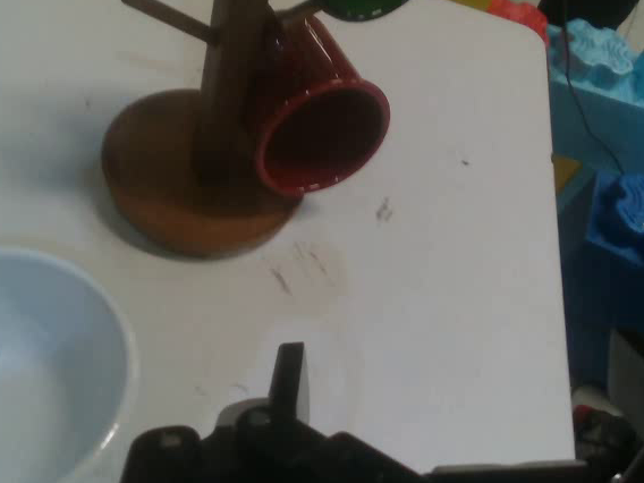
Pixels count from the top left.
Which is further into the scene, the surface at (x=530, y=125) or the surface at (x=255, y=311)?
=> surface at (x=530, y=125)
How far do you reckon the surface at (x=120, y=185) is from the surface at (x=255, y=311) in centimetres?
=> 12.7
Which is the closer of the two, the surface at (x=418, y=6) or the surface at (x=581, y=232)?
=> surface at (x=418, y=6)
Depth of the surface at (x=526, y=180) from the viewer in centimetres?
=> 61.2
